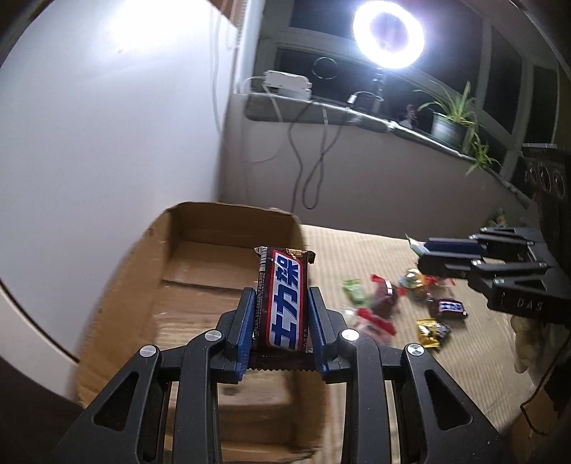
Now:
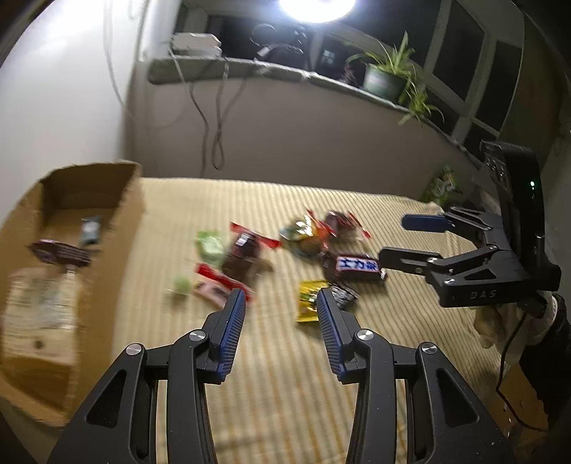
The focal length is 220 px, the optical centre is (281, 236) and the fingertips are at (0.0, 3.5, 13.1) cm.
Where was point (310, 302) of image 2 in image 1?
[425, 334]
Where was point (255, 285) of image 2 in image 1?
[394, 324]
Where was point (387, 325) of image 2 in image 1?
[467, 351]
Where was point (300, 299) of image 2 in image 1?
[419, 332]
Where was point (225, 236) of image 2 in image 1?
[364, 284]
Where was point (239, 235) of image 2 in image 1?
[385, 286]
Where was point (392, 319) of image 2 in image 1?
[469, 347]
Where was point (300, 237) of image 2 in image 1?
[415, 286]
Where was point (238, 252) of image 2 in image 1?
[390, 300]
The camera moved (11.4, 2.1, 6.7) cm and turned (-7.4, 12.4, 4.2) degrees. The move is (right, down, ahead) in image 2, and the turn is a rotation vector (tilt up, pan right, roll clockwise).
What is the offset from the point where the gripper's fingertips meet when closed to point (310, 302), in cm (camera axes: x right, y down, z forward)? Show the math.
In image 1: (425, 334)
Lens distortion: too large to triangulate
Estimated depth ≈ 19.2 cm
Right of the camera ≈ 2.6 cm
Down from the camera ≈ 6.0 cm
Offset = (right, down, depth) - fingertips = (2.6, 6.0, 19.2) - (0.0, 3.5, 13.1) = (2.6, 2.5, 6.1) cm
Between the fingers? no
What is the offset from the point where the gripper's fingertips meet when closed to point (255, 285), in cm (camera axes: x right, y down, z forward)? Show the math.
In image 1: (394, 324)
Lens distortion: too large to triangulate
Estimated depth ≈ 20.3 cm
Right of the camera = (x - centre x) × depth / focal length = (255 - 281) × 20.3 / 220 = -2.4 cm
Down from the camera = (y - centre y) × depth / focal length = (285 - 236) × 20.3 / 220 = 4.5 cm
Offset = (right, down, depth) - fingertips = (-2.4, 4.5, 20.3) - (0.0, 3.5, 13.1) = (-2.4, 1.0, 7.2) cm
Between the fingers? no
